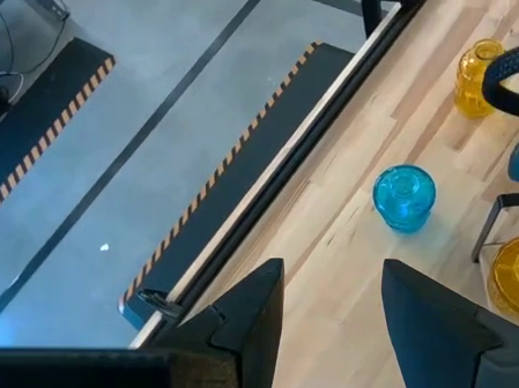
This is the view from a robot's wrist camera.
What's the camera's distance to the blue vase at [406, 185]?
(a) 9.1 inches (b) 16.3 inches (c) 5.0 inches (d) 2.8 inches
b
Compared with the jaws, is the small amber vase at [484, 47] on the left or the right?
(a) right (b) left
a
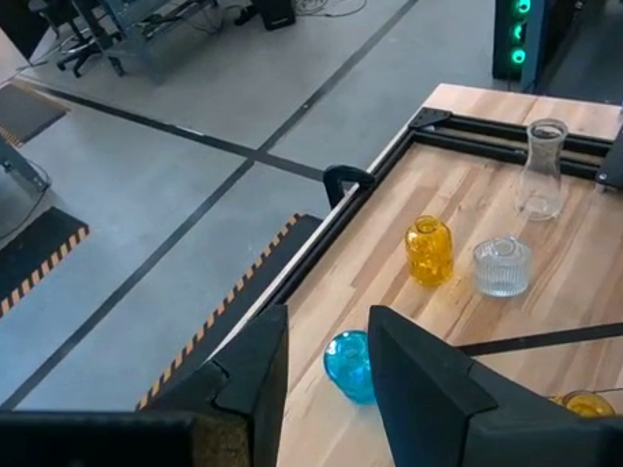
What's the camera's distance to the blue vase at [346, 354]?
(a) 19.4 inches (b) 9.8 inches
a
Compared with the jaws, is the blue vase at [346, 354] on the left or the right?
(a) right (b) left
a
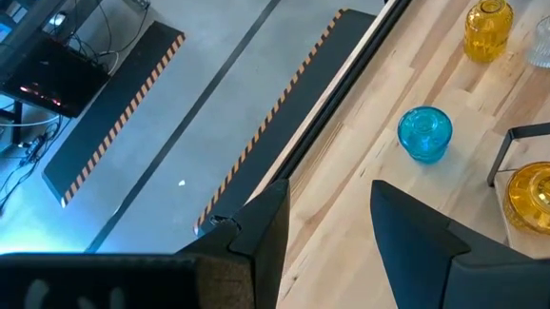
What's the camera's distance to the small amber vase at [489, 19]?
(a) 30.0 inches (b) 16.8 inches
b
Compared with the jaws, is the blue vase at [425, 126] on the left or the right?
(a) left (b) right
b
